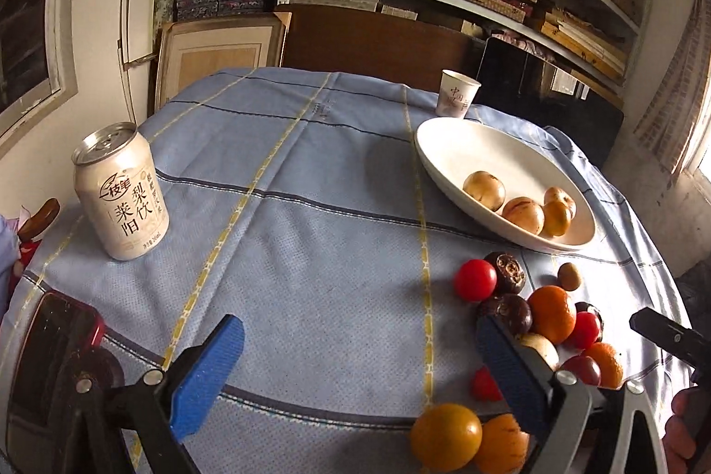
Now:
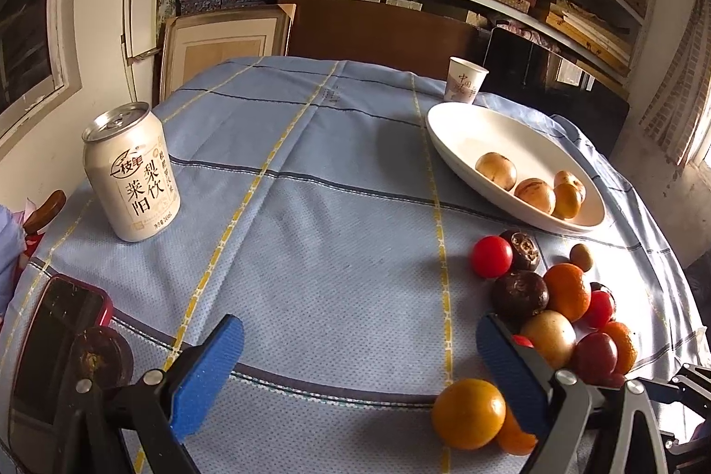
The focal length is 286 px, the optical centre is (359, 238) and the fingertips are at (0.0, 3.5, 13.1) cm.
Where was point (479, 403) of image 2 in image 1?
[456, 428]
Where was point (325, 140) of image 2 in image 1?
[314, 158]
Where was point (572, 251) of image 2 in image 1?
[560, 270]
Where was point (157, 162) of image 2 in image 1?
[145, 184]
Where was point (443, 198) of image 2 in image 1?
[430, 218]
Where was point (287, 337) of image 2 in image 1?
[270, 359]
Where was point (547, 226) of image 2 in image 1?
[535, 245]
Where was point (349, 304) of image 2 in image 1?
[332, 328]
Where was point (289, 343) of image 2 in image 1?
[272, 365]
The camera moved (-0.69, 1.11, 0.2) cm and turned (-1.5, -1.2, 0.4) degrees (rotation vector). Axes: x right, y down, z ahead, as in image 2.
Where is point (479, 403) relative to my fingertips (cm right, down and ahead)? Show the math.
Match in image 1: (456, 428)
Lens distortion: too large to triangulate
Depth ≈ 10.7 cm
Right of the camera ≈ 5.5 cm
Down from the camera ≈ 7.6 cm
From the fingertips = (right, down, depth) − fingertips = (5.5, 7.6, 10.7) − (0.0, 3.5, 13.1) = (5.5, 4.1, -2.4) cm
If I closed now, would that point be between the fingertips? no
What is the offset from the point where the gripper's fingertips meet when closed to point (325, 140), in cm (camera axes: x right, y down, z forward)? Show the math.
Match in image 1: (314, 158)
Lens distortion: too large to triangulate
Depth ≈ 29.2 cm
Right of the camera ≈ -3.6 cm
Down from the camera ≈ -10.5 cm
From the fingertips = (right, down, depth) − fingertips = (-3.6, -10.5, 29.2) − (0.0, 3.5, 13.1) = (-3.6, -14.0, 16.1) cm
If I closed now, would that point be between the fingertips? no
